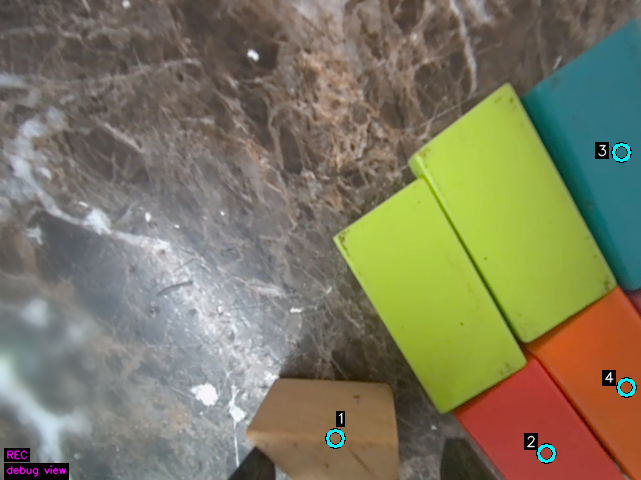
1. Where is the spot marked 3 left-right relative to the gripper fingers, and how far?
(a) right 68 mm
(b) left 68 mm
(a) right 68 mm
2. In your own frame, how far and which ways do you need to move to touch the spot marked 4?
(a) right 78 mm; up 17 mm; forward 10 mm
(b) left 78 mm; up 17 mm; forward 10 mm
(a) right 78 mm; up 17 mm; forward 10 mm
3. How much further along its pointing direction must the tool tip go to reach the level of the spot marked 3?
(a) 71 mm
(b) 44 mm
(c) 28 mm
(c) 28 mm
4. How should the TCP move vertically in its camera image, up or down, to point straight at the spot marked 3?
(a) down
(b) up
(b) up
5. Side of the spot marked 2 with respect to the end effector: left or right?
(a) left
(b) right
(b) right
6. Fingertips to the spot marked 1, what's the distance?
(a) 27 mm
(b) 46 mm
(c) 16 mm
(c) 16 mm
